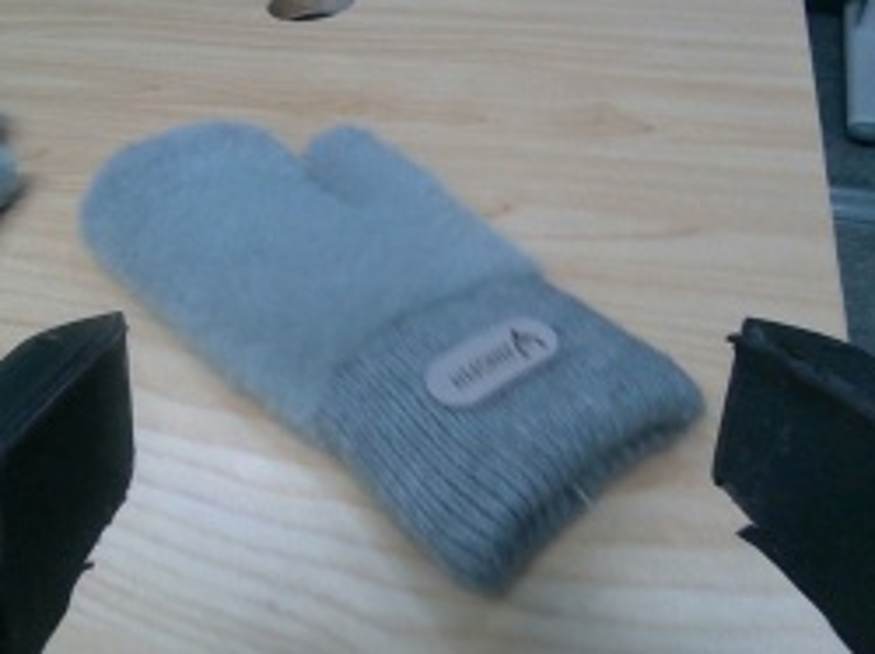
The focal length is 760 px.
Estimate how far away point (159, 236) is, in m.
0.24
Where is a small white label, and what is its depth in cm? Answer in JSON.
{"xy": [505, 351], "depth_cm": 18.5}
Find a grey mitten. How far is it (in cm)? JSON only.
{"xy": [341, 288], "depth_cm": 20.5}
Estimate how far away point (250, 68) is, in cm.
37.8
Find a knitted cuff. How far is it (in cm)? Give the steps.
Location: (502, 400)
Edge pixels: (418, 312), (587, 503)
Size in pixels = √((587 − 418)² + (503 − 312)²) = 255 px
Real size ≈ 6.2 cm
Depth = focal length × real size ÷ size in pixels = 760 × 6.2 ÷ 255 = 18.5 cm
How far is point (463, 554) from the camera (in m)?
0.16
